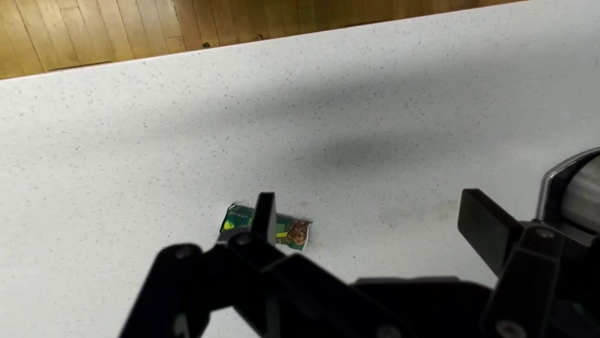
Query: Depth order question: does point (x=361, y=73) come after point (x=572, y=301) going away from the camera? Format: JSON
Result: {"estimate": true}
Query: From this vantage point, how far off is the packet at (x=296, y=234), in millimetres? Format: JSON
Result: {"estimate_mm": 501}
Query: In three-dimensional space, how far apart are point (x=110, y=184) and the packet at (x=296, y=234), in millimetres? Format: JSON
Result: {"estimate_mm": 257}
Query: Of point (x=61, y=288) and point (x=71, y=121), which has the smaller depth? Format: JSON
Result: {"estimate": "point (x=71, y=121)"}
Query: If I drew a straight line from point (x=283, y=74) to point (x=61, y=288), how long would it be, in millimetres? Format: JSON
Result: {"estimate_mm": 433}
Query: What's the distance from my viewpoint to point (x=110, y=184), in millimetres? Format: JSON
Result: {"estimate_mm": 444}
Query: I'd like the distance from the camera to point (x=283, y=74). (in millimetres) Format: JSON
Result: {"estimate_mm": 433}
